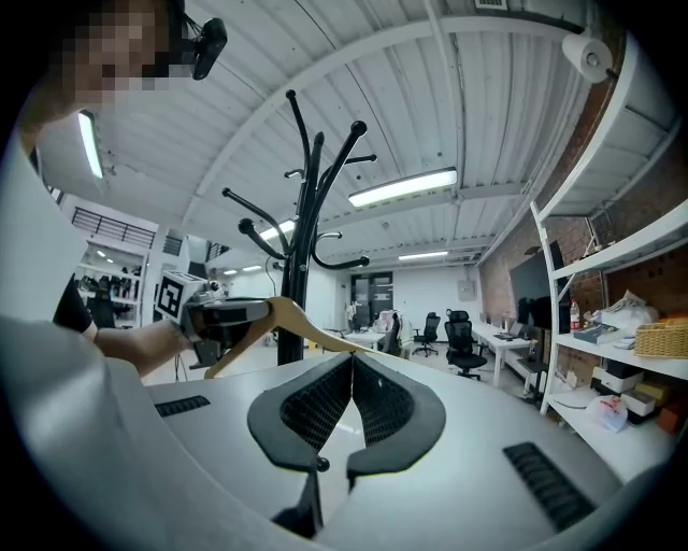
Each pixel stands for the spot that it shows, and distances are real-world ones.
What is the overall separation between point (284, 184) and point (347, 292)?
361.9 centimetres

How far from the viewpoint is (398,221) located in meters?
3.00

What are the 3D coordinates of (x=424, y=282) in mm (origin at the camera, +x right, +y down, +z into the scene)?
(2282, 220, 4717)

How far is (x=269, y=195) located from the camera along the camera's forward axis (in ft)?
7.28

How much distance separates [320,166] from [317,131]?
0.48 m

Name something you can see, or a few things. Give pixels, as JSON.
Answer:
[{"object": "hanger", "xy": [287, 318]}]

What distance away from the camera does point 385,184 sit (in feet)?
5.13

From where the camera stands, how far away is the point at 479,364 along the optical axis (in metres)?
1.74

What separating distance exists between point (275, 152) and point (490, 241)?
4.57 metres

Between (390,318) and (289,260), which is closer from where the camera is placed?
(289,260)

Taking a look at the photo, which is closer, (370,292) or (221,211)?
(221,211)

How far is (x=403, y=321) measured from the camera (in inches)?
105.96

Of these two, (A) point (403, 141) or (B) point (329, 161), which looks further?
(B) point (329, 161)

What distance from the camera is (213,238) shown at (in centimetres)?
309.4

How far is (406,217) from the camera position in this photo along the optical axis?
2.85 m

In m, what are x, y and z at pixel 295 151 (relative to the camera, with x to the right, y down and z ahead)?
(-0.605, -1.380, 1.498)

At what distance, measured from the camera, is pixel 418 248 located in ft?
13.14

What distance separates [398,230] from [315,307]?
3036 millimetres
